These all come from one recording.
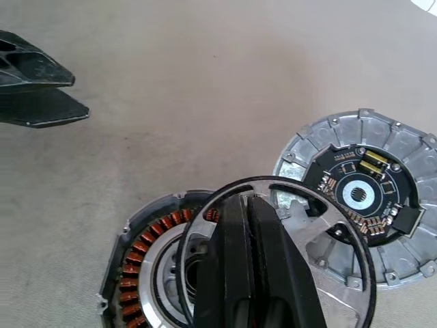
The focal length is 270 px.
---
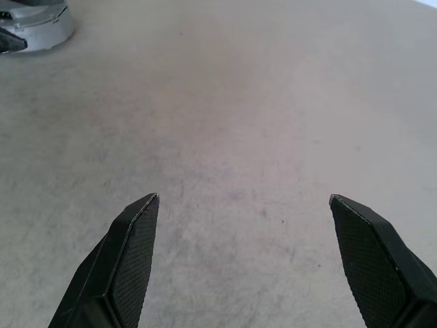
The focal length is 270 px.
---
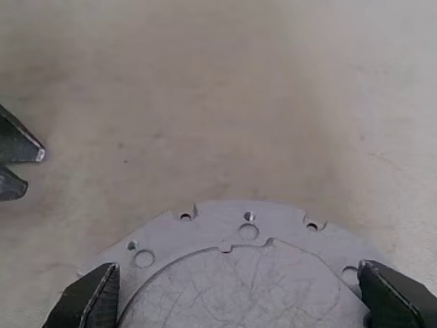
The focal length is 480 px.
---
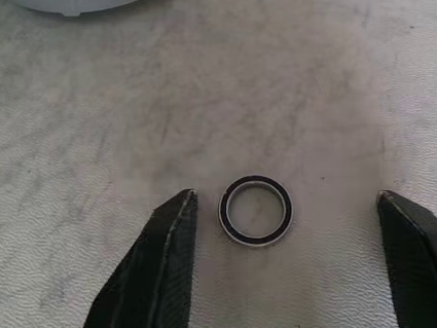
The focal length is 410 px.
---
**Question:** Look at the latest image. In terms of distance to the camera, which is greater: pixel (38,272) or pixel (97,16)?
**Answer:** pixel (97,16)

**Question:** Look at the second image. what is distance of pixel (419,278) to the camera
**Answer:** 6.3 centimeters

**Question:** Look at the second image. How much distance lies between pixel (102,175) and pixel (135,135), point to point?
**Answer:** 4.5 centimeters

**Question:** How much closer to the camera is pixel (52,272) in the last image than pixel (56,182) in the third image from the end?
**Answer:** 6.8 centimeters

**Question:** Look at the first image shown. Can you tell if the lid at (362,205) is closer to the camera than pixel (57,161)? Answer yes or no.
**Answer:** yes

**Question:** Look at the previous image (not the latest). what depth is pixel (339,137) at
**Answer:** 17.4 centimeters

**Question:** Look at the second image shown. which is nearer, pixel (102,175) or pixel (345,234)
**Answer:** pixel (345,234)

